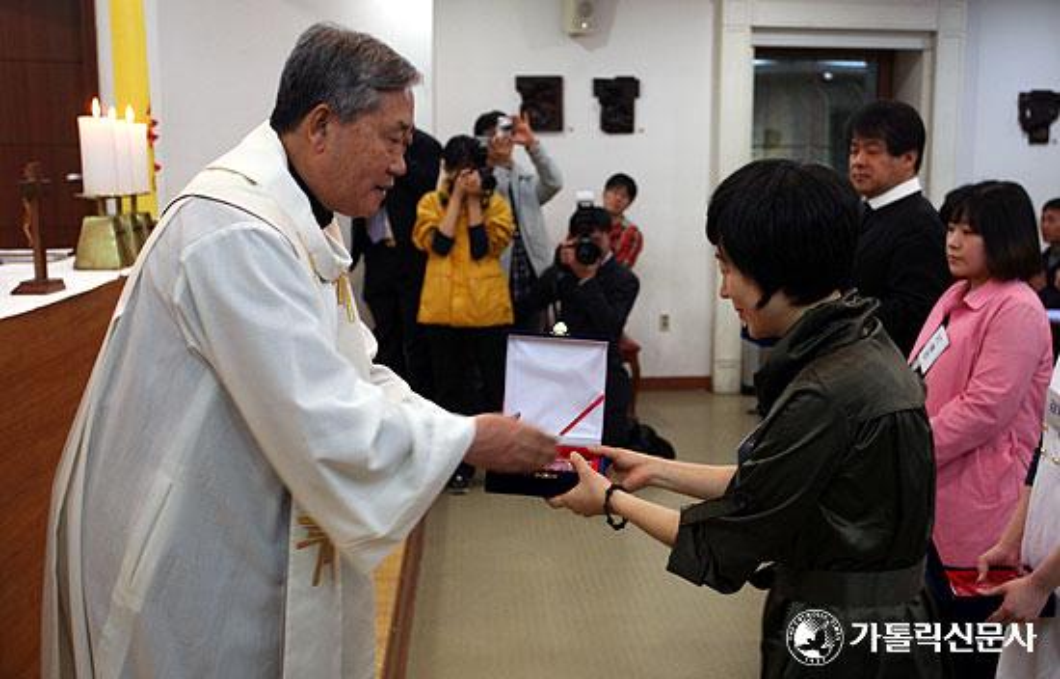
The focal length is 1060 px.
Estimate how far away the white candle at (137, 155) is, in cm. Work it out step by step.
Opposite edges: (132, 107), (143, 194)
Actual size ~ 21.6 cm
Size in pixels = sqrt((143 - 132)**2 + (194 - 107)**2) = 88 px
Distance = focal length * actual size / size in pixels = 1060 * 21.6 / 88 = 260.2 cm
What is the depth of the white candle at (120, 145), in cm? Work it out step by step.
Opposite edges: (115, 107), (125, 195)
Actual size ~ 21.1 cm
Size in pixels = sqrt((125 - 115)**2 + (195 - 107)**2) = 89 px
Distance = focal length * actual size / size in pixels = 1060 * 21.1 / 89 = 251.3 cm
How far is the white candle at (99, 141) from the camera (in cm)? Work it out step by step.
Opposite edges: (94, 97), (101, 198)
Actual size ~ 23.4 cm
Size in pixels = sqrt((101 - 94)**2 + (198 - 97)**2) = 101 px
Distance = focal length * actual size / size in pixels = 1060 * 23.4 / 101 = 245.6 cm
